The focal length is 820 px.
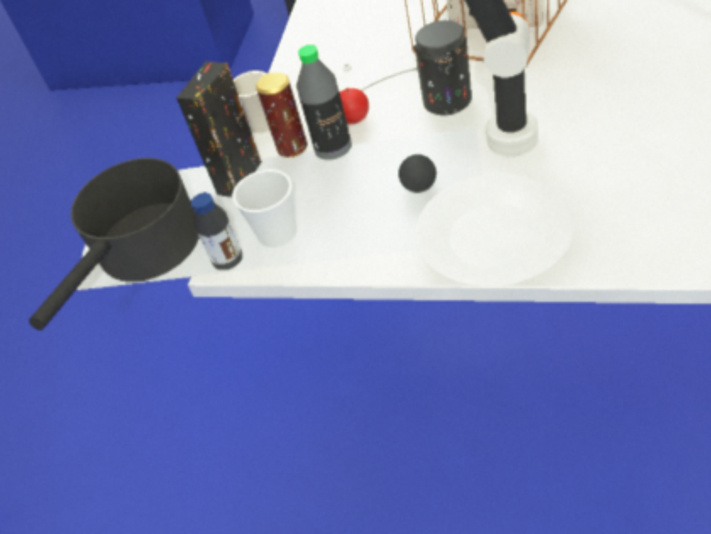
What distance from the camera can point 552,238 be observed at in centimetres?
108.6

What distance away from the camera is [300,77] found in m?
1.203

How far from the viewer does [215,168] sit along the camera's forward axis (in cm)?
123.7

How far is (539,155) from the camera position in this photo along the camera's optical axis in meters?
1.213

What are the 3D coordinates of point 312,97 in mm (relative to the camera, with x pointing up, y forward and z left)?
(249, 1206, 64)

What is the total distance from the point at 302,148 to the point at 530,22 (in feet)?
1.517

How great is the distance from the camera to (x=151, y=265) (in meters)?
1.170

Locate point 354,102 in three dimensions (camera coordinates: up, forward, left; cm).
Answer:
(26.0, 130.3, 0.2)

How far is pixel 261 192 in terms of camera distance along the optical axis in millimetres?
1190

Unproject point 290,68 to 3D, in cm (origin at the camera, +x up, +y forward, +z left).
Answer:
(36.0, 148.9, 11.9)

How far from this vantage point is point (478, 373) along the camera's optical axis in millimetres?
1817

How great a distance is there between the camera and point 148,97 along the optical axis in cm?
281.0

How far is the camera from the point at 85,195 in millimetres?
1215
